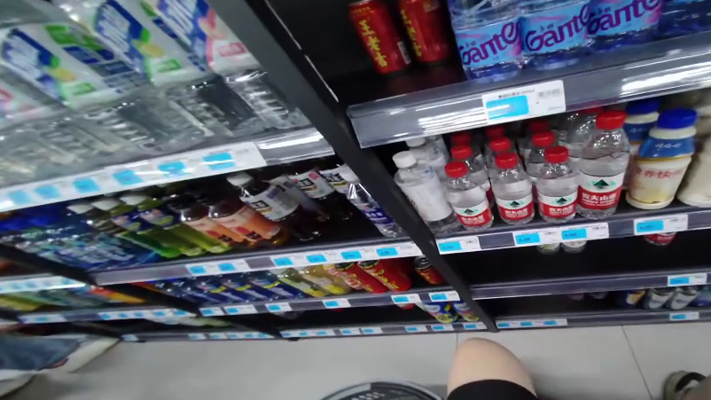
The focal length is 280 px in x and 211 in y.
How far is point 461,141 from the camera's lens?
1.555ft

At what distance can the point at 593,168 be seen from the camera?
35.6 centimetres

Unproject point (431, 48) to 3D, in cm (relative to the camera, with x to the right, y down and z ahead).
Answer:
(11.4, -30.8, 44.5)

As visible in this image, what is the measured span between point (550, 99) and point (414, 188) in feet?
0.764

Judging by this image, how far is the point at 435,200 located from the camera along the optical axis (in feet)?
1.386

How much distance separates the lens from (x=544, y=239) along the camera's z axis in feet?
1.335

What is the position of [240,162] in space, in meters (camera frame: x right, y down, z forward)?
(-0.132, -0.060, 0.441)

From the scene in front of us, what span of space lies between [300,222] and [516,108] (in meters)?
0.497

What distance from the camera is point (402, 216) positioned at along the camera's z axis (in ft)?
1.461

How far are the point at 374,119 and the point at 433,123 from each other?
0.066 m

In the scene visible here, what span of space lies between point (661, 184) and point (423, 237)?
0.393m

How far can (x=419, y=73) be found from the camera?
474mm

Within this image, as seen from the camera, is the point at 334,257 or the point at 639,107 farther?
the point at 334,257

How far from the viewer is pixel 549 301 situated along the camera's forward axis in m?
0.774

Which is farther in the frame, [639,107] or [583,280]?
[583,280]

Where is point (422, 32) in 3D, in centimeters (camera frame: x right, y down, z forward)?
(9.8, -32.7, 43.5)

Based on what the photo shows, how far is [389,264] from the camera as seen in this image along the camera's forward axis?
0.734 meters

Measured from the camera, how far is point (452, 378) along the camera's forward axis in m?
0.480

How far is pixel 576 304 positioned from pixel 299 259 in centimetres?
87.4

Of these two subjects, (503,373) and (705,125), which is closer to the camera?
(705,125)

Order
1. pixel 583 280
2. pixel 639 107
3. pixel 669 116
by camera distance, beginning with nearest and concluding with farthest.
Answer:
pixel 669 116, pixel 639 107, pixel 583 280

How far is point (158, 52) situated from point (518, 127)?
50.4 centimetres

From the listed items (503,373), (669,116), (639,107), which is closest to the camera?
(669,116)
